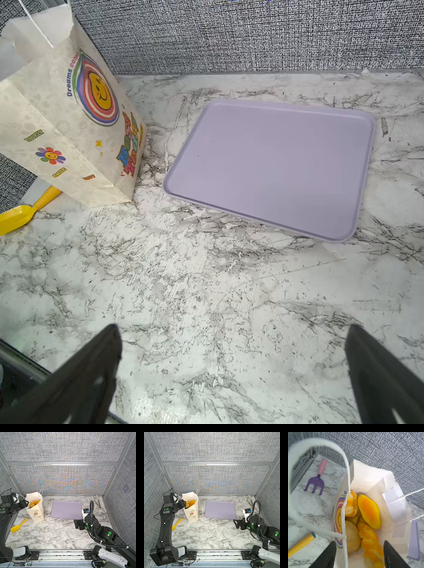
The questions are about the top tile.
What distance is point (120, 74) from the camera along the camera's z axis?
32.26 inches

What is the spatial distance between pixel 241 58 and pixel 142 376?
668mm

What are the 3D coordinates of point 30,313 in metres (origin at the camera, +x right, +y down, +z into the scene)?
(-0.343, 0.182, 0.497)

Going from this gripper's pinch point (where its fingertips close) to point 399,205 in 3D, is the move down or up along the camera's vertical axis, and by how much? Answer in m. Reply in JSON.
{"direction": "up", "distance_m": 0.056}

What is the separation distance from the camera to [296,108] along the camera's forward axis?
19.91 inches

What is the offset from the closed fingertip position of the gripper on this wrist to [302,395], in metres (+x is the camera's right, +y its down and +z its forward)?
(0.108, 0.172, 0.204)

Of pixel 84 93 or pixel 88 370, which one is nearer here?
pixel 88 370

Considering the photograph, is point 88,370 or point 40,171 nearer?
point 88,370

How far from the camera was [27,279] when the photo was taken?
1.770 ft

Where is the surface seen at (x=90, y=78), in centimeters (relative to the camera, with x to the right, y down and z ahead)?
(-20.6, -21.7, 42.6)

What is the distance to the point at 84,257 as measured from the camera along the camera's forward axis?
51.6cm

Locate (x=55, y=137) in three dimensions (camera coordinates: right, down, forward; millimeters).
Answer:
(-245, -111, 399)

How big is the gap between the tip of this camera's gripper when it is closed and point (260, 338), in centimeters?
28.4

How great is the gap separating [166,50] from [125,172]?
38.7 centimetres

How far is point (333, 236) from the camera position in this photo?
1.199 ft

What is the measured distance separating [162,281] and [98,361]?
0.366 m

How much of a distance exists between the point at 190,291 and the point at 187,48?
58.9 centimetres

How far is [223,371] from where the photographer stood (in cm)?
34.2

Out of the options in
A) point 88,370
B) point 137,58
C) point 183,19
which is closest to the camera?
point 88,370

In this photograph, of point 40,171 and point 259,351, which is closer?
point 259,351

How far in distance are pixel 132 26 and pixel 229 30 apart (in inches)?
11.15

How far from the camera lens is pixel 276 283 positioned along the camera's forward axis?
0.368m

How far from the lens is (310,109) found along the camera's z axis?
492 millimetres

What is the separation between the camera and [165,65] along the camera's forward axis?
715mm

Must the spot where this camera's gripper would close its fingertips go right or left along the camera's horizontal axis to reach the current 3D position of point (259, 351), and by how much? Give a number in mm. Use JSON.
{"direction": "right", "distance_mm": 60}

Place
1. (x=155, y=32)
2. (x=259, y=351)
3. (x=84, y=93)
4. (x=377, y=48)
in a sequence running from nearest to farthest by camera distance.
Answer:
(x=259, y=351) → (x=84, y=93) → (x=377, y=48) → (x=155, y=32)

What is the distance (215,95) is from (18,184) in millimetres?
591
